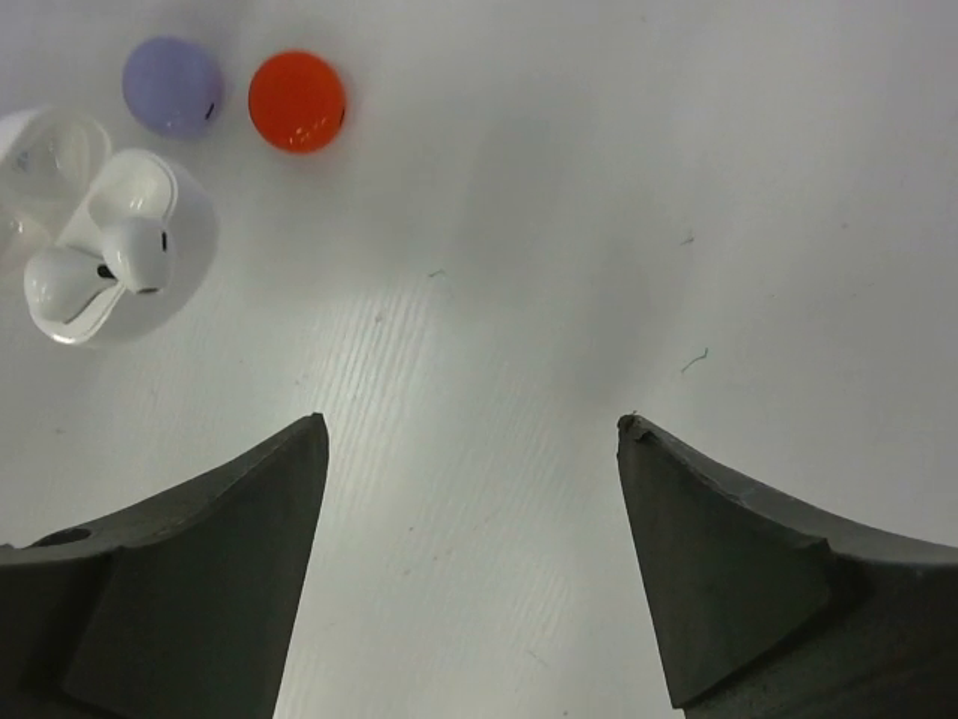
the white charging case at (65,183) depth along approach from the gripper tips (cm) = 2.8
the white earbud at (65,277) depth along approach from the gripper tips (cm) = 1.1
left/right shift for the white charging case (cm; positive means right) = -8.8
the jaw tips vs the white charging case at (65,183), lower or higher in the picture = lower
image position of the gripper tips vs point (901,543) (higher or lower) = higher
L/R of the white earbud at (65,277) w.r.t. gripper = left
